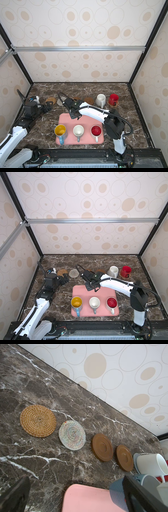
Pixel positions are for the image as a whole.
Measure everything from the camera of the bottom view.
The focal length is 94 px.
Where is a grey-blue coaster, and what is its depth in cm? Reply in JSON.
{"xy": [135, 460], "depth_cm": 46.1}
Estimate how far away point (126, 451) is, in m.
0.447
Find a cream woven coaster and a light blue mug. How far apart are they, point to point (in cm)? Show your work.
Cream woven coaster: at (72, 435), depth: about 33.1 cm
Light blue mug: at (116, 488), depth: about 23.6 cm
Gap across the image: about 16.5 cm
Depth gap = 33.1 - 23.6 = 9.5 cm
Distance = sqrt(gap across the image^2 + depth gap^2) = sqrt(16.5^2 + 9.5^2) = 19.0 cm
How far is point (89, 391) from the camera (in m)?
0.550
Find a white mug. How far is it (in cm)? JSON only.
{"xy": [151, 465], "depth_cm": 39.6}
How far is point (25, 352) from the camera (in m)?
0.388
